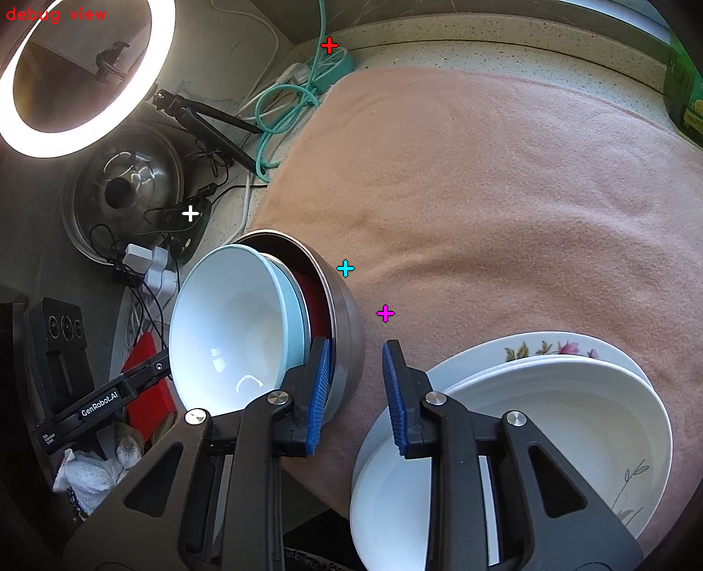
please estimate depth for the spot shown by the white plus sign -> 17.3 inches.
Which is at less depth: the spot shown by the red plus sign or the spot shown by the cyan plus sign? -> The spot shown by the cyan plus sign.
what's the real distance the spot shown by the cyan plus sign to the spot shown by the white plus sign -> 15.6 inches.
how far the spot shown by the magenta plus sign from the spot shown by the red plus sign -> 20.3 inches.
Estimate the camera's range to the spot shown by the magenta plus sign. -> 7.3 inches.
